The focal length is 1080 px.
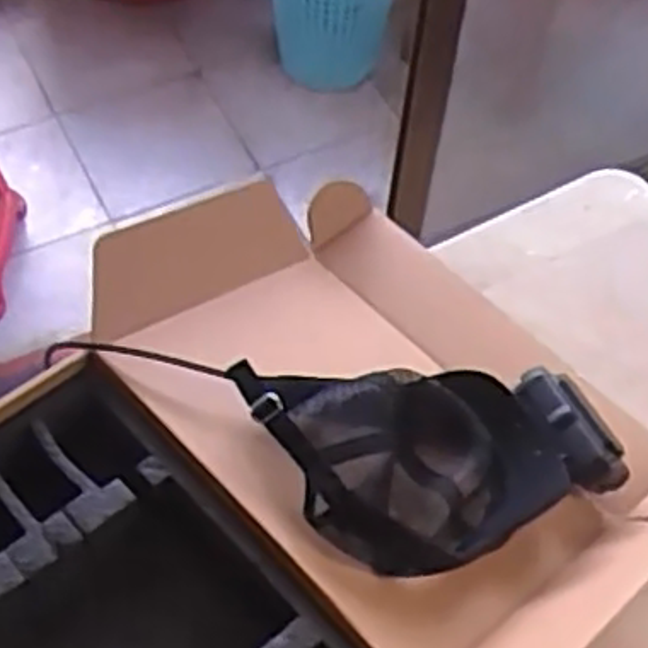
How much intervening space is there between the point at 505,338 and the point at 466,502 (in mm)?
176

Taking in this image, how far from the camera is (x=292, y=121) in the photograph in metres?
1.913

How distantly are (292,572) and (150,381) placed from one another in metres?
0.177

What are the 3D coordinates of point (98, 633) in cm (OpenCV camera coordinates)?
(-15.9, 21.8, 74.5)

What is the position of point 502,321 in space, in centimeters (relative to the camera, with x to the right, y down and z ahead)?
(15.1, -0.2, 93.2)

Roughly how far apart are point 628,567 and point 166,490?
12.99 inches

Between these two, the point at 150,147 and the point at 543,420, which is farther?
the point at 150,147

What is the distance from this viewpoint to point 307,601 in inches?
28.60

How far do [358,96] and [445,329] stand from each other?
1.083m

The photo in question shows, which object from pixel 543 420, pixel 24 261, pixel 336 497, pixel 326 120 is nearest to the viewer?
pixel 336 497

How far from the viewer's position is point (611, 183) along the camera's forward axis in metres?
1.049

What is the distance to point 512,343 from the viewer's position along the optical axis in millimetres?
918

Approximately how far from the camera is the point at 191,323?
0.883m

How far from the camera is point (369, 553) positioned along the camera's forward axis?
74.1 centimetres

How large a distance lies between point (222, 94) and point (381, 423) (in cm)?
124.6

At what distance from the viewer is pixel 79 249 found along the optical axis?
1.757m

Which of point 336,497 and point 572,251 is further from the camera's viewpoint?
point 572,251

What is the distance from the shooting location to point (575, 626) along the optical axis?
701 mm

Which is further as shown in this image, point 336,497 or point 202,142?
point 202,142

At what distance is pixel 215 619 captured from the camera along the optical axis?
74.8 cm

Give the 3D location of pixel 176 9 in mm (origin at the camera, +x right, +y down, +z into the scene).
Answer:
(-272, -578, 1983)

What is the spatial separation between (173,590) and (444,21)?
0.999 metres

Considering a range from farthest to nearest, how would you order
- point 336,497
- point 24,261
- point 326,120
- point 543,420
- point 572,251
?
point 326,120 → point 24,261 → point 572,251 → point 543,420 → point 336,497
